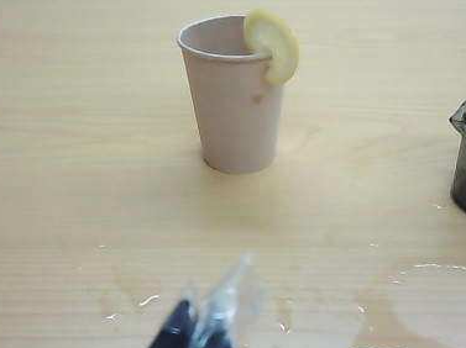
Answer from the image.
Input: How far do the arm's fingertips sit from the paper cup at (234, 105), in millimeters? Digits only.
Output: 264
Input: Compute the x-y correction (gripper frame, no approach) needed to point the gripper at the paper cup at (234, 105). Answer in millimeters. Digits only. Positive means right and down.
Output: (-3, 97)
